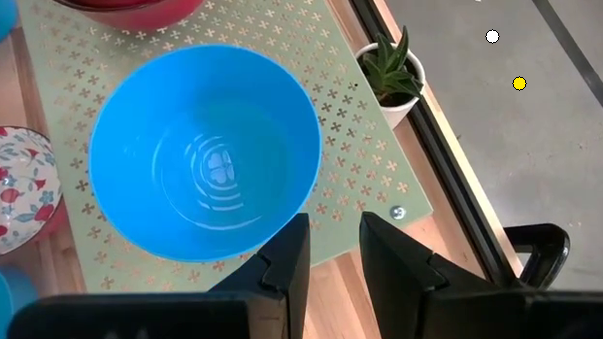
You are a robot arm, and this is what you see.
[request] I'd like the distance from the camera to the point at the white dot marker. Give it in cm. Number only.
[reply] 138.9
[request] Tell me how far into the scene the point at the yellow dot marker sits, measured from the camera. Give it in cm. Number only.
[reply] 133.5
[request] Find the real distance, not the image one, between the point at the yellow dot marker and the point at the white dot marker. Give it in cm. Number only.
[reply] 24.5
